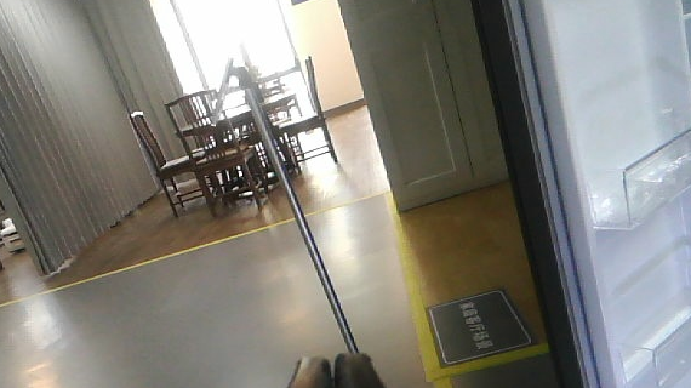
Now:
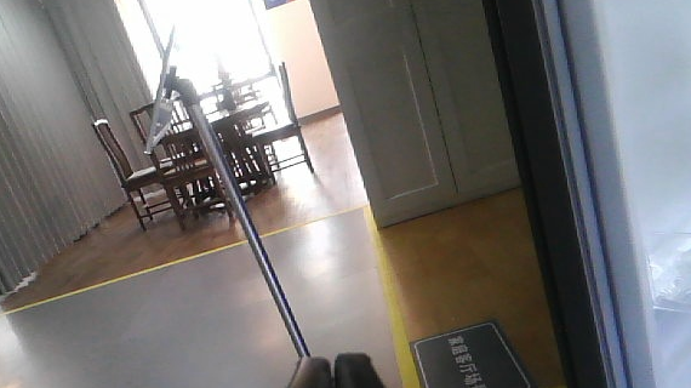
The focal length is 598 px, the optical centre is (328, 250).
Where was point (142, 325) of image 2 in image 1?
[180, 299]
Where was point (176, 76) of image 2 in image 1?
[234, 64]
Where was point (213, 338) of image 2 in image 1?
[246, 308]
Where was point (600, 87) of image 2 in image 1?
[550, 65]
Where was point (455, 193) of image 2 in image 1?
[471, 179]
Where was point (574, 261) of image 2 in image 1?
[536, 193]
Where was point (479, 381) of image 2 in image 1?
[486, 337]
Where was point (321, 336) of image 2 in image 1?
[345, 304]
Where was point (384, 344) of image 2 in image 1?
[402, 310]
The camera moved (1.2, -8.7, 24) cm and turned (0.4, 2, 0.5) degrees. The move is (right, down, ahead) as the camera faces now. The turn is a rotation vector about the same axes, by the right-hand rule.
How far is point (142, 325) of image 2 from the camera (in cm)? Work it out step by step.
Same point in image 1: (180, 299)
Lens distortion: small
With the camera's turn undone = (180, 299) rotated by (-0.4, -2, -0.5) degrees = (158, 305)
Parallax in y = 305 - 325 = -20 px
Pixels from centre = 305 - 250 = 55 px
Depth = (focal length × move down - pixels from centre × move ahead) / parallax = (598 × (-8.7) - 55 × 24) / (-20) = (-5202.6 - 1320) / (-20) = -6522.6 / (-20) = 326.1 cm
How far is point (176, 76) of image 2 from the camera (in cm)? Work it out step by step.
Same point in image 1: (234, 64)
Lens distortion: small
With the camera's turn undone = (234, 64) rotated by (-0.4, -2, -0.5) degrees = (211, 68)
Parallax in x = 211 - 176 = 35 px
Pixels from centre = 211 - 328 = -117 px
Depth = (focal length × move right - pixels from centre × move ahead) / parallax = (598 × 1.2 - (-117) × 24) / 35 = (717.6 - (-2808)) / 35 = 3525.6 / 35 = 100.7 cm
